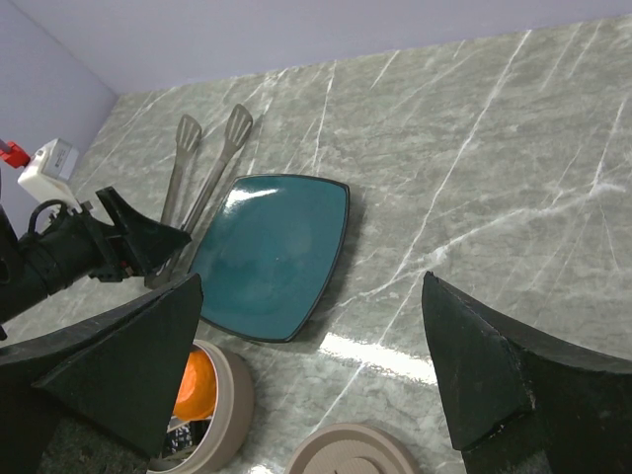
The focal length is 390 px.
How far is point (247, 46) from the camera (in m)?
0.59
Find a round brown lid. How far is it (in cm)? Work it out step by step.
Pixel: (346, 448)
Opposite edges: (297, 448), (405, 448)
Size in the image = 405 - 297 = 108 px
Physical size: about 8.7 cm
Depth = focal length * physical size / size in the image = 390 * 8.7 / 108 = 31.4 cm
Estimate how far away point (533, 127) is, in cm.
36.2
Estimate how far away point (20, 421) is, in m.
0.06
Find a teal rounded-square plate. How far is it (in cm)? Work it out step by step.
Pixel: (269, 251)
Opposite edges: (236, 334), (298, 174)
Size in the image = sqrt((298 - 236)^2 + (334 - 174)^2) = 172 px
Physical size: about 18.6 cm
Depth = focal length * physical size / size in the image = 390 * 18.6 / 172 = 42.2 cm
